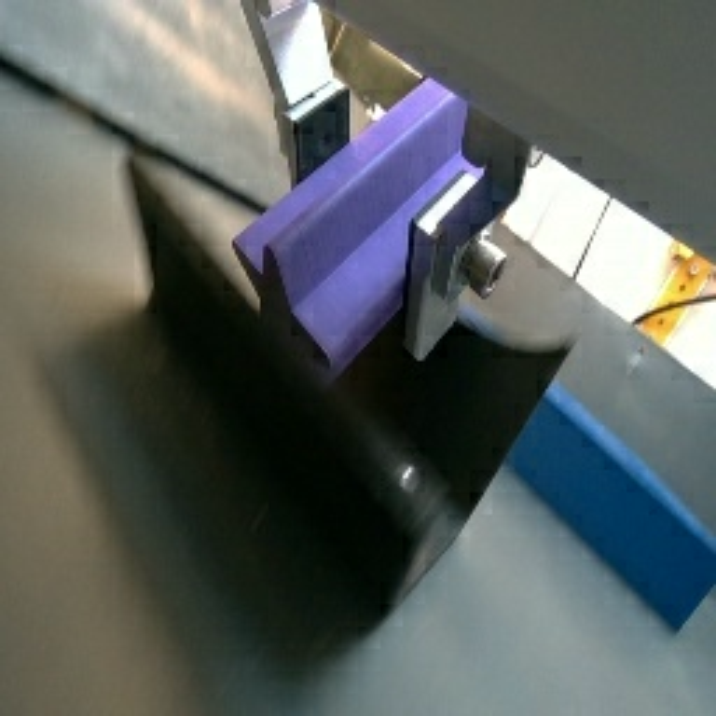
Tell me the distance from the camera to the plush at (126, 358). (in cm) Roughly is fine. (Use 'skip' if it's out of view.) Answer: skip
What's the camera's distance to the spot at pixel (390, 370)? (in cm) Roughly is fine. Answer: 19
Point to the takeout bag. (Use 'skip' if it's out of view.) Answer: skip
Find the dark fixture. Give the pixel, then the depth in cm. (Use 'skip' if it's out of view.) Answer: (309, 462), 11cm
How far does the camera sit from the spot at pixel (261, 297)? (in cm) Roughly is fine. Answer: 11
